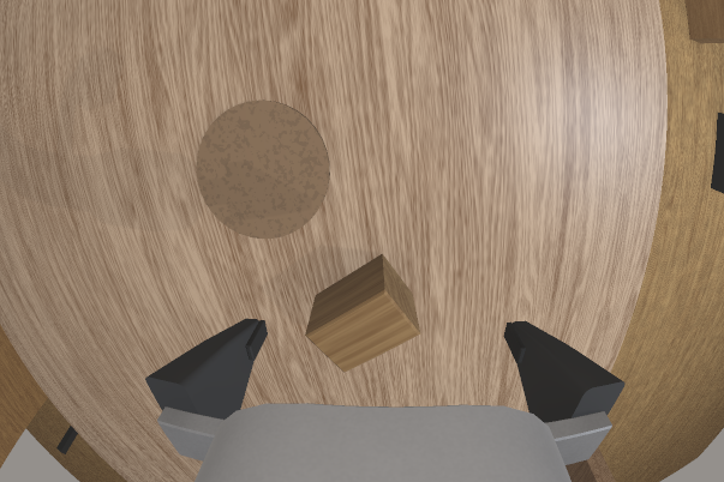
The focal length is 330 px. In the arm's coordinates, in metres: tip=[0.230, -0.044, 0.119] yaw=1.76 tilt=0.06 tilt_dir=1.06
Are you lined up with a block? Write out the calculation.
Block: pixel (363, 315)
Spot straight below the gripper: (378, 224)
Offset right in the image ≈ -0.010 m
Offset up in the image ≈ -0.037 m
Image right, in the arm's axes = (cos(yaw), sin(yaw)) = (cos(1.76), sin(1.76)) = (-0.188, 0.982)
Image up, in the arm's axes = (-sin(yaw), cos(yaw)) = (-0.982, -0.188)
Move = offset right · image right + offset up · image up = -0.010 · (-0.188, 0.982) + (-0.037) · (-0.982, -0.188) = (0.038, -0.003) m
Goal = tip + move = (0.230, -0.044) + (0.038, -0.003) = (0.268, -0.047) m
Length of the move = √(0.038² + (-0.003)²) = 0.038 m
Lined up (within 0.02 m)? 0.038 ≥ 0.02, so no
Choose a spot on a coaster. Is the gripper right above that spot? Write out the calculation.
Coaster: pixel (263, 169)
Spot straight below the gripper: (378, 224)
Offset right in the image ≈ -0.072 m
Offset up in the image ≈ 0.039 m
Image right, in the arm's axes = (cos(yaw), sin(yaw)) = (cos(1.76), sin(1.76)) = (-0.188, 0.982)
Image up, in the arm's axes = (-sin(yaw), cos(yaw)) = (-0.982, -0.188)
Move = offset right · image right + offset up · image up = -0.072 · (-0.188, 0.982) + 0.039 · (-0.982, -0.188) = (-0.025, -0.078) m
Goal = tip + move = (0.230, -0.044) + (-0.025, -0.078) = (0.205, -0.122) m
Length of the move = √((-0.025)² + (-0.078)²) = 0.082 m
Lined up (within 0.02 m)? 0.082 ≥ 0.02, so no
